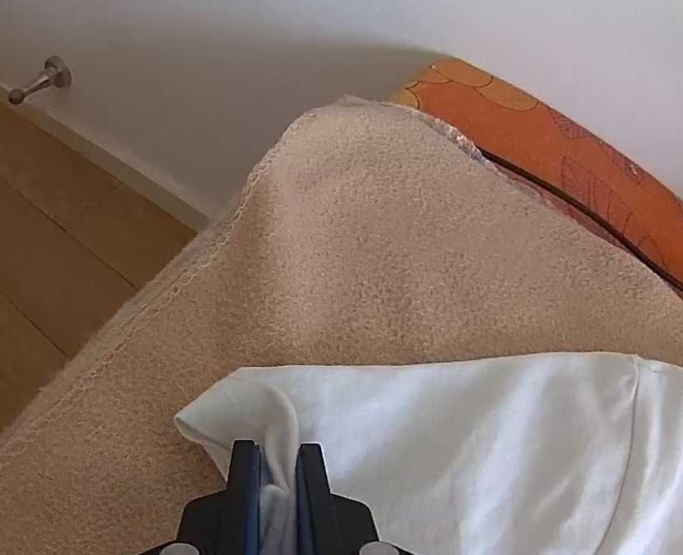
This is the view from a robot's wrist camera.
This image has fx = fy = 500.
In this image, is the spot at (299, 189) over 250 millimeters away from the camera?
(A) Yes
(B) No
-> B
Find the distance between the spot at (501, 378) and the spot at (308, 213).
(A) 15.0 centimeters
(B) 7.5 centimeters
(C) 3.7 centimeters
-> B
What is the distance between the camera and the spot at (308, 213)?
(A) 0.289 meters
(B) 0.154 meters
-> B
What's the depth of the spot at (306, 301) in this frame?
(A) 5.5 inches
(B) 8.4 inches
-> A
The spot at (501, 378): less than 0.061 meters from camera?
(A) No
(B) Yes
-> A
